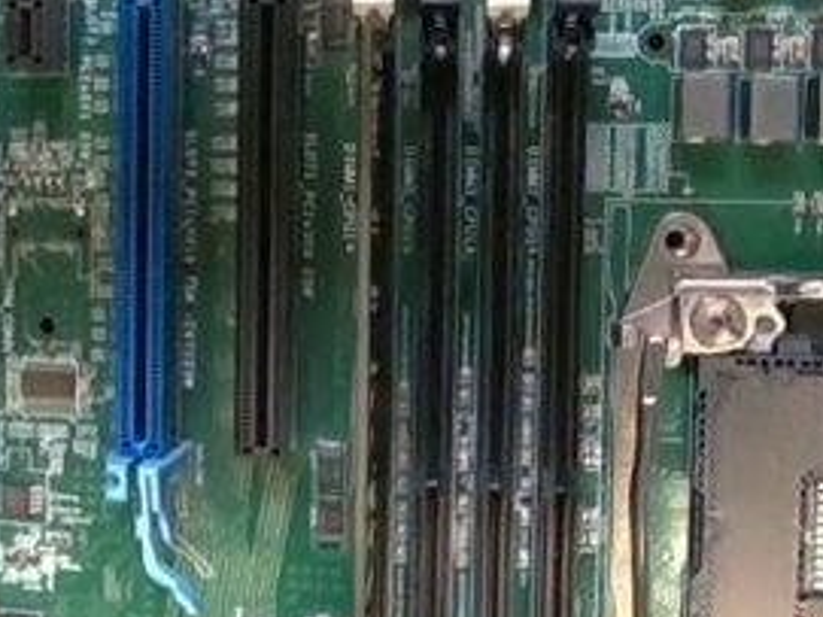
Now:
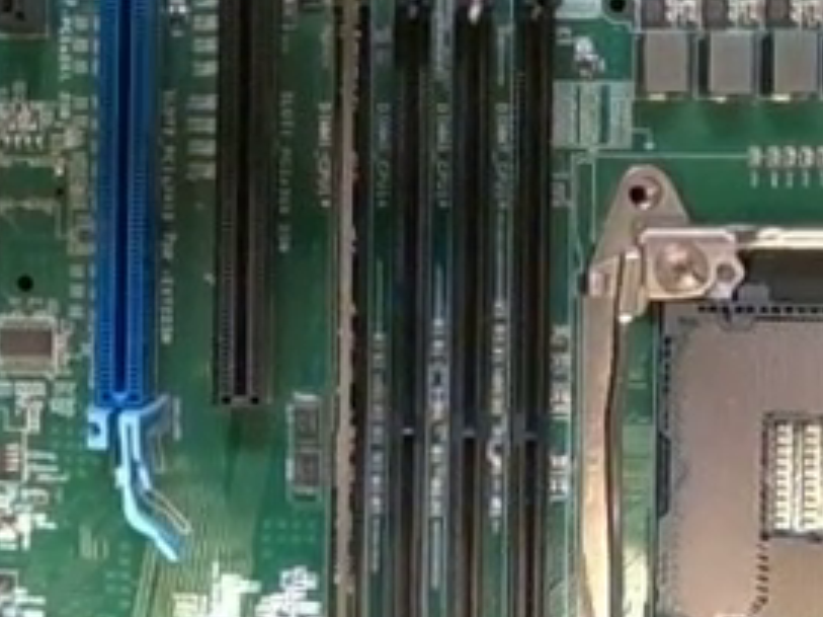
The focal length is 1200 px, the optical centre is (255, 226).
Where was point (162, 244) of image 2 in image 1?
[184, 287]
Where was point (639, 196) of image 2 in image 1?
[676, 242]
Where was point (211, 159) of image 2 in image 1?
[233, 202]
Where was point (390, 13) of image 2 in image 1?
[416, 53]
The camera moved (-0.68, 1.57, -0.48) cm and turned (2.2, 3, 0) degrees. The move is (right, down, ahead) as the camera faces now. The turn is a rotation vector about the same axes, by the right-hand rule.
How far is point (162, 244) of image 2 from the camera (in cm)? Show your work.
Match in image 1: (184, 287)
Lens distortion: small
Corrected for the turn = (184, 287) rotated by (-2.2, -3, 0) degrees = (120, 334)
Shift in y = 334 - 244 = 90 px
Pixels from centre = 334 - 226 = 108 px
Depth = (focal length · move down - pixels from centre · move ahead) / shift = (1200 · 1.57 - 108 · (-0.48)) / 90 = (1884 - (-51.84)) / 90 = 1935.84 / 90 = 21.5 cm
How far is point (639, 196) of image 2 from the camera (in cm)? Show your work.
Match in image 1: (676, 242)
Lens distortion: small
Corrected for the turn = (676, 242) rotated by (-2.2, -3, 0) degrees = (607, 287)
Shift in y = 287 - 196 = 91 px
Pixels from centre = 287 - 226 = 61 px
Depth = (focal length · move down - pixels from centre · move ahead) / shift = (1200 · 1.57 - 61 · (-0.48)) / 91 = (1884 - (-29.28)) / 91 = 1913.28 / 91 = 21.0 cm
